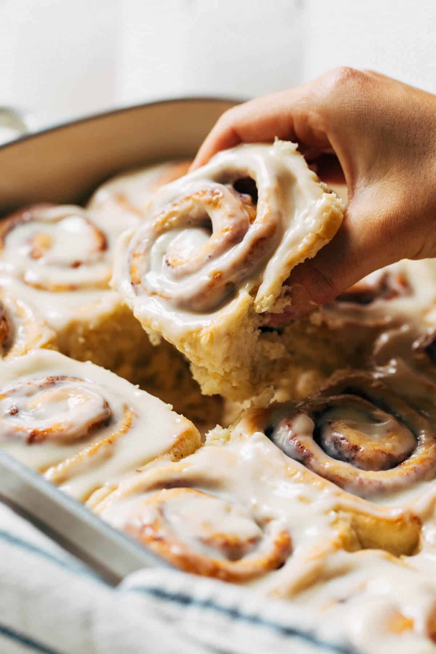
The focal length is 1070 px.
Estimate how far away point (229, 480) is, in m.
0.307
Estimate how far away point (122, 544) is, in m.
0.255
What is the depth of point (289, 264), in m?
0.326
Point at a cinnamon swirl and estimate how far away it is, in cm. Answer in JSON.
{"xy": [247, 515], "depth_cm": 29.7}
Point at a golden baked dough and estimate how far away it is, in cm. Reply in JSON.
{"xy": [227, 260], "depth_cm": 33.2}
